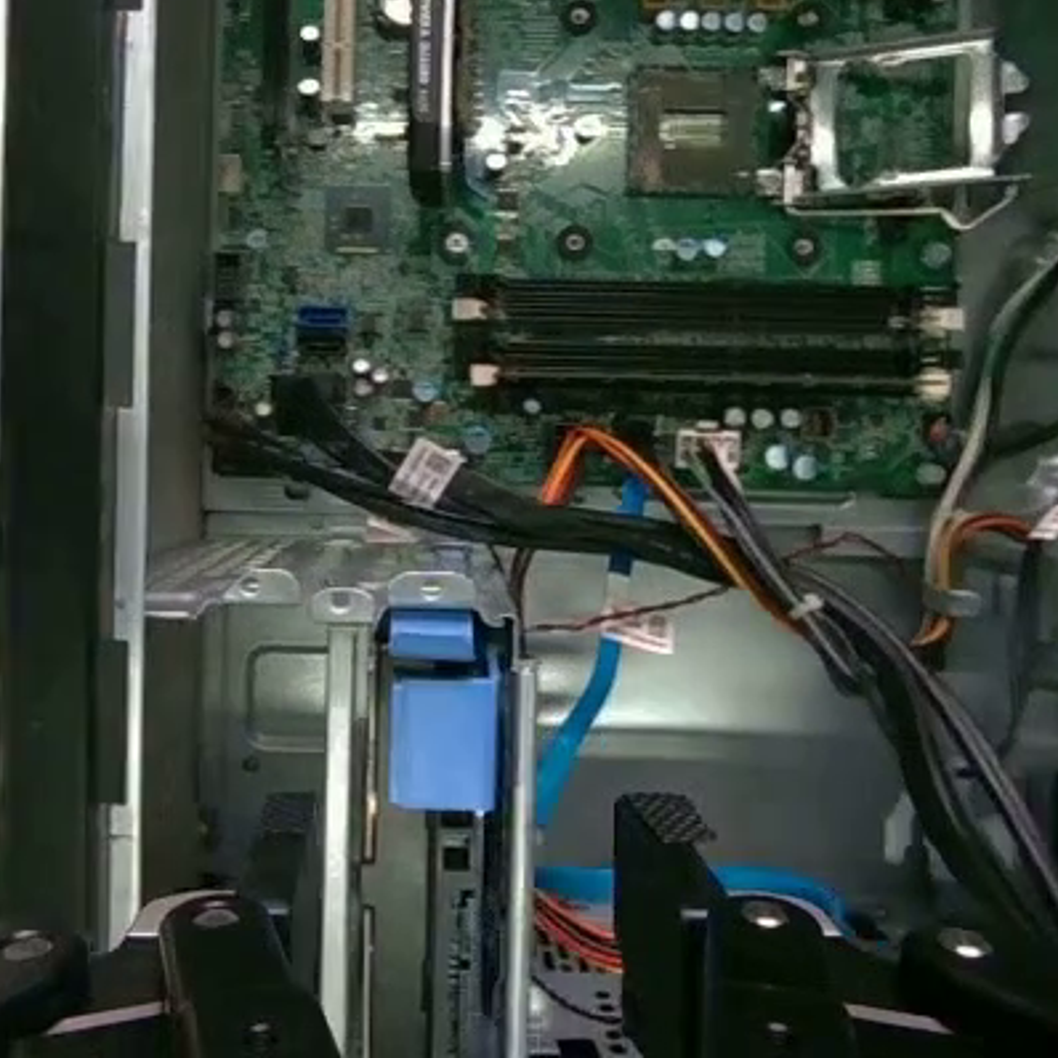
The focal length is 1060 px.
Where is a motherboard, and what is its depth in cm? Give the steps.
Position in the image: (525, 206)
Opposite edges: (219, 119), (958, 141)
Apparent size = √((958 - 219)² + (141 - 119)²) = 739 px
Actual size ≈ 24.2 cm
Distance from the camera = focal length · actual size / apparent size = 1060 · 24.2 / 739 = 34.7 cm
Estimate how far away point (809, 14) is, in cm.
34.2
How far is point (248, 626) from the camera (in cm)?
36.6
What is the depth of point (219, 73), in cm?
35.3
